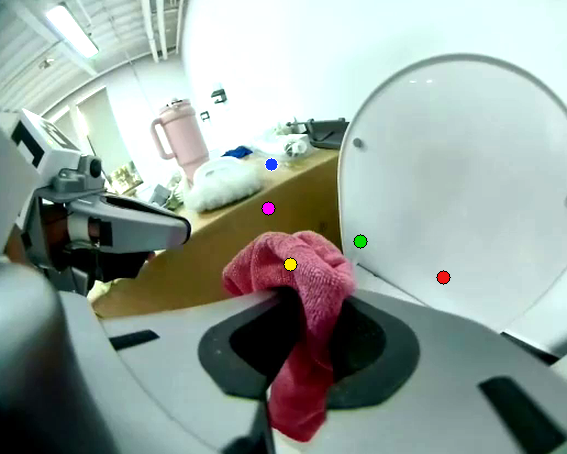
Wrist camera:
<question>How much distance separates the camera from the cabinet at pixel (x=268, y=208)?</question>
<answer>357 millimeters</answer>
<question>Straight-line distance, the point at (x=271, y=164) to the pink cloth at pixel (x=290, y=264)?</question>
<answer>454 millimeters</answer>
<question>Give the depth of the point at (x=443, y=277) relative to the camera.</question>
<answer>188 millimeters</answer>
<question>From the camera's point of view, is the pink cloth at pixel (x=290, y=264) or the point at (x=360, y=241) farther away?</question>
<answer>The point at (x=360, y=241)</answer>
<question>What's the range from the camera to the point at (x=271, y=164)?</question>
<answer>494 millimeters</answer>
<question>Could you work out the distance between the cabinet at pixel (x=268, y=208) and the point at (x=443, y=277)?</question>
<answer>350 millimeters</answer>
